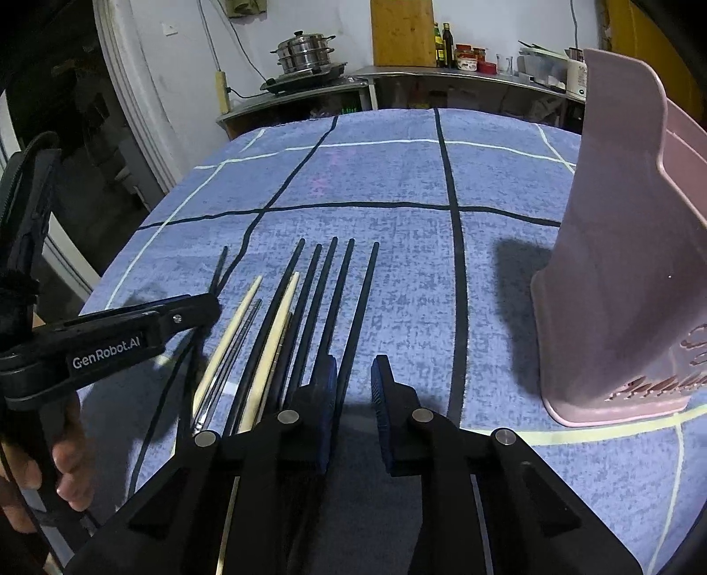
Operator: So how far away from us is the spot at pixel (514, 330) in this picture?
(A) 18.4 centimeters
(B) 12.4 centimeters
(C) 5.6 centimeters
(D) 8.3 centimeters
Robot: B
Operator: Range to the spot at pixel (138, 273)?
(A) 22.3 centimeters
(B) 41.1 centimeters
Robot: A
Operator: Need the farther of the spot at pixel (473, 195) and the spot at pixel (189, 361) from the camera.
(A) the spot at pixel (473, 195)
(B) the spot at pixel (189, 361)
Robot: A
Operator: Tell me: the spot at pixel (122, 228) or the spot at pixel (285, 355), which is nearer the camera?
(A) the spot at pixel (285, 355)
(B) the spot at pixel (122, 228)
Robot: A
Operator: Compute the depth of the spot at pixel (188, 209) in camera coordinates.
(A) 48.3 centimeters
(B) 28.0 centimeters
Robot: B
